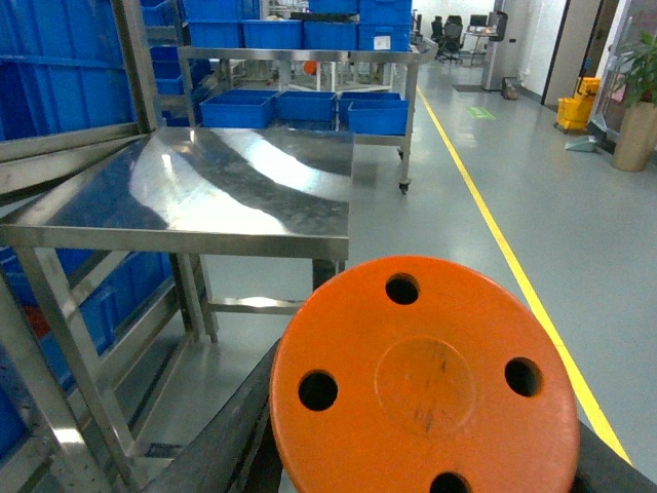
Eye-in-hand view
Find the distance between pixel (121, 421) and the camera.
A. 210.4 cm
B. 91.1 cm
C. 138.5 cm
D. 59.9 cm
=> B
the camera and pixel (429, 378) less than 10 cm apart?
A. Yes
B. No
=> A
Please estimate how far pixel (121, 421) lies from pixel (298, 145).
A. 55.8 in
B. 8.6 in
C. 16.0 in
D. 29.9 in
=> D
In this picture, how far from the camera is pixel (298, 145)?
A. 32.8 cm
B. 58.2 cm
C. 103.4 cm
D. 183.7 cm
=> C
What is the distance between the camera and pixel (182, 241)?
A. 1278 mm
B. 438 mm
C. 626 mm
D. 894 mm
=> C
